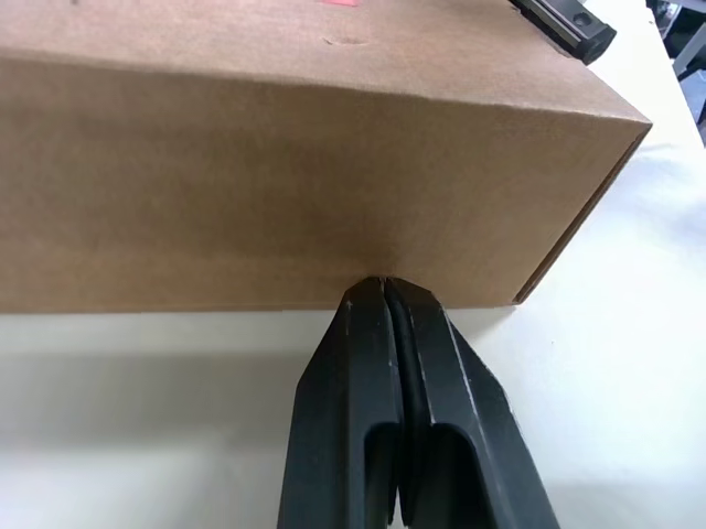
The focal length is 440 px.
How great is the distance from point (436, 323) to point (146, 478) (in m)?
0.061

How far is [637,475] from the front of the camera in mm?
98

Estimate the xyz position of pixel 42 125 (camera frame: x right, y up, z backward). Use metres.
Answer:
(-0.043, 0.019, -0.059)

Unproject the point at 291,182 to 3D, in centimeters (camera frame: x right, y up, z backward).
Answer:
(-1.0, 1.4, -7.1)

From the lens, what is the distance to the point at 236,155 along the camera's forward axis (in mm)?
66

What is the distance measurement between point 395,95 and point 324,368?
4.2 cm

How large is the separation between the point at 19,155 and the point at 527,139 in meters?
0.080

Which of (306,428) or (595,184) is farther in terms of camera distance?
(595,184)

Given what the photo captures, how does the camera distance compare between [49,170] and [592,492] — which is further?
[592,492]

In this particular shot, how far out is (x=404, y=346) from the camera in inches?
2.65

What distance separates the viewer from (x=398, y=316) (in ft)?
0.233

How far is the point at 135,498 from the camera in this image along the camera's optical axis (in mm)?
78

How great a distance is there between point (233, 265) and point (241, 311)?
0.017 m

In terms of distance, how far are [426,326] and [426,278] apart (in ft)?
0.109

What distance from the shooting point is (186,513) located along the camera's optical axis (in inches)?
3.04

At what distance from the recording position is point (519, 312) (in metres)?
0.122

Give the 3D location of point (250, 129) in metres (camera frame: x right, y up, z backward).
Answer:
(-0.015, 0.020, -0.063)

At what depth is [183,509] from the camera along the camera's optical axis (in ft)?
0.255

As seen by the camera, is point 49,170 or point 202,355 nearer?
point 49,170

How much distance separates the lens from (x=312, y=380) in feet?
0.212

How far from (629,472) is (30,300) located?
0.443ft
